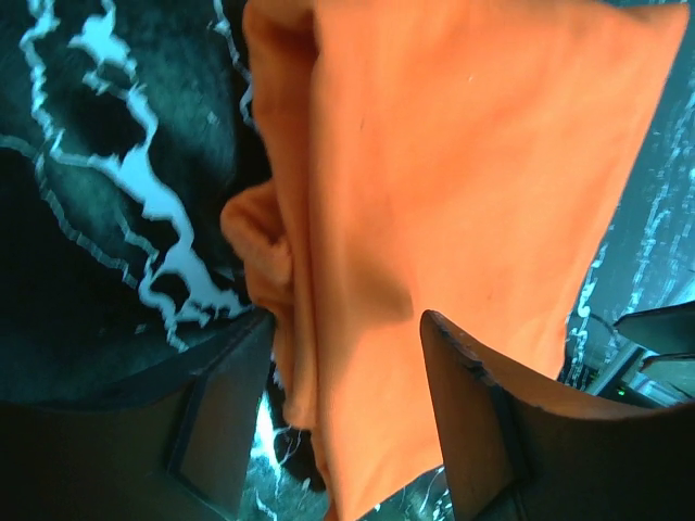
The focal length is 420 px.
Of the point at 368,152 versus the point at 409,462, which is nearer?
the point at 368,152

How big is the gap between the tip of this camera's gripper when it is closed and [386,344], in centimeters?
2.0

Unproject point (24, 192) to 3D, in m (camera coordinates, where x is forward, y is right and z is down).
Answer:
(0.094, -0.073, -0.016)

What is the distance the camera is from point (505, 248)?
0.185 meters

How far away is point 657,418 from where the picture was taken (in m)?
0.041

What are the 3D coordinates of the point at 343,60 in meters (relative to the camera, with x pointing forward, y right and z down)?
(0.104, -0.001, -0.050)

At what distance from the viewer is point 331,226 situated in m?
0.119

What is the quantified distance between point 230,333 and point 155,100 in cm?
6.2

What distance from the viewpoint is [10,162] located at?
0.091 m

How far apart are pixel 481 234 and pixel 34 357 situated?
15.4 cm

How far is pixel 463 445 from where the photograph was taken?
0.098m

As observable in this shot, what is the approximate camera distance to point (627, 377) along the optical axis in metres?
0.601

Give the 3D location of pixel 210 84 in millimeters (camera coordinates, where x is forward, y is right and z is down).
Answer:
(110, -37, -47)

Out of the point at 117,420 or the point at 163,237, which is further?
the point at 163,237

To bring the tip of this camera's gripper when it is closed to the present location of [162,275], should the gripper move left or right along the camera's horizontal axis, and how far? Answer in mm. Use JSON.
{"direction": "left", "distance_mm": 52}

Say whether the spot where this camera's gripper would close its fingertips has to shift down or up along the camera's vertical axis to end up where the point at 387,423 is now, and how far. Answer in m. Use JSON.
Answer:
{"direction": "down", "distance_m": 0.049}

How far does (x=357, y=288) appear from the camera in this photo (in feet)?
0.445

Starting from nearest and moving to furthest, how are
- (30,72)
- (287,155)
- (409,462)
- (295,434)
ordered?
(30,72) → (287,155) → (295,434) → (409,462)

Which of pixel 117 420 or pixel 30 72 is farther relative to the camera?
pixel 30 72

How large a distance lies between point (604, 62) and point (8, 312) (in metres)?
0.231

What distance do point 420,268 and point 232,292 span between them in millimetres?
67

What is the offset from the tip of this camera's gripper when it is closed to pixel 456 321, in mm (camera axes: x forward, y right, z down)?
(32, 48, 5)

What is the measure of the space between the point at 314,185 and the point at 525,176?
0.105 metres

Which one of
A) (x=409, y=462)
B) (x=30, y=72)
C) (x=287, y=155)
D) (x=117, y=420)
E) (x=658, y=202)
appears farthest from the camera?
(x=658, y=202)

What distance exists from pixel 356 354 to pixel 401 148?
7.0 centimetres

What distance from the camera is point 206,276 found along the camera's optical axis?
0.131 meters

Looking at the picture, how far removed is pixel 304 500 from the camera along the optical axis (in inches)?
8.49
